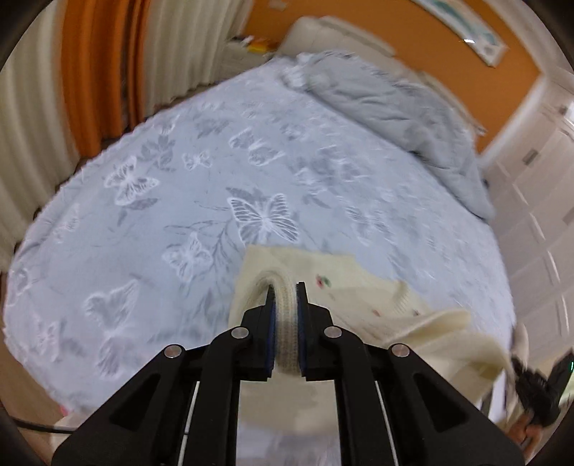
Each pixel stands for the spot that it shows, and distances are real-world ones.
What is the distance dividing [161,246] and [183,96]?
152.7 cm

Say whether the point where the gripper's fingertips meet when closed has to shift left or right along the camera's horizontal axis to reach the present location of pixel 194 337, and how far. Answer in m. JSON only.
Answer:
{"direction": "left", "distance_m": 0.115}

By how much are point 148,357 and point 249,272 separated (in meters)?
0.19

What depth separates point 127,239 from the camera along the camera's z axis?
0.876 ft

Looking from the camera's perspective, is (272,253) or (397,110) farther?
(397,110)

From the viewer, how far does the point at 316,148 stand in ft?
1.93

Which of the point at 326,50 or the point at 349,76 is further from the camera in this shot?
the point at 326,50

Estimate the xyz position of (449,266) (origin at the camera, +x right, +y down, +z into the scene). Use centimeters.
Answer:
(50.5, 10.0, 54.7)

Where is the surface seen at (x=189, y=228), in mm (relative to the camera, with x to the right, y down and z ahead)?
(-149, -9, 318)

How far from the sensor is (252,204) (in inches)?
15.39

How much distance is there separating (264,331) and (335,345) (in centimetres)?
2.9

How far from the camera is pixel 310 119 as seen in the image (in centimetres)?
69.6

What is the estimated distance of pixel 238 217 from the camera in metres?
0.36

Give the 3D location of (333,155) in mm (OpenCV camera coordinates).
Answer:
(135, -230, 605)

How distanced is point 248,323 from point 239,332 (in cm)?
1.1

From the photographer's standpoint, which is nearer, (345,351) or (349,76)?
(345,351)

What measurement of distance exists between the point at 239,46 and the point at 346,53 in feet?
2.76

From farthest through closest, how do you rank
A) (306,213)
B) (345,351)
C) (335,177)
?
(335,177) → (306,213) → (345,351)

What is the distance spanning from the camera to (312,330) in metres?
0.08

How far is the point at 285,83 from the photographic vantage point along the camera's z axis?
0.86 metres

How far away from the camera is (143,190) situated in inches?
12.52

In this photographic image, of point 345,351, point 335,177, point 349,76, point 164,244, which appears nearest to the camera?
point 345,351

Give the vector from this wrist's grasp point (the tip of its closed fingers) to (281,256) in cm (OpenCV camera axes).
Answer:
(-0.8, -0.1, 21.4)

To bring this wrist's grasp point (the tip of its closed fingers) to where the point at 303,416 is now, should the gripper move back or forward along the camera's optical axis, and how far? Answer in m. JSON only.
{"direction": "forward", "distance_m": 0.064}

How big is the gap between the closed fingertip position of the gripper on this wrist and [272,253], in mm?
214

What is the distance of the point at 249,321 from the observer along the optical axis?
3.49 inches

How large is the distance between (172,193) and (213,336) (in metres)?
0.24
